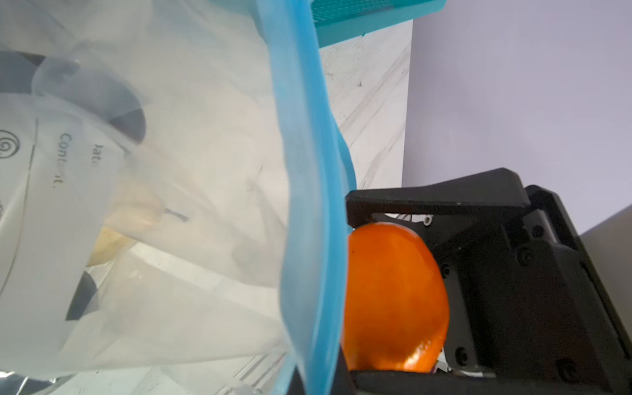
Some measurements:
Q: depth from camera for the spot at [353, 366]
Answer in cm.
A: Approximately 10.3 cm.
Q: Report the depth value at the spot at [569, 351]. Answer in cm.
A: Approximately 10.3 cm.
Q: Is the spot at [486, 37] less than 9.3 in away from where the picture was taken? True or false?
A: False.
